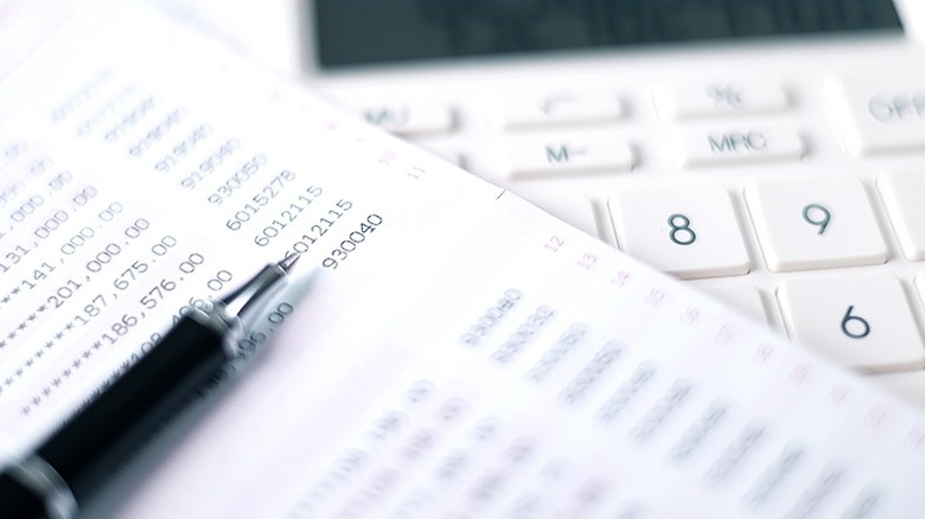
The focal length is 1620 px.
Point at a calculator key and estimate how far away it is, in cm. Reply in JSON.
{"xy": [815, 223], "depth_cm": 21.8}
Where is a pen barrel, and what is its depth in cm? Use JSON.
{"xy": [134, 407], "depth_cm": 19.2}
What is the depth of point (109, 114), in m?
0.230
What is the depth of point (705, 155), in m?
0.226
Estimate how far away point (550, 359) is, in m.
0.199
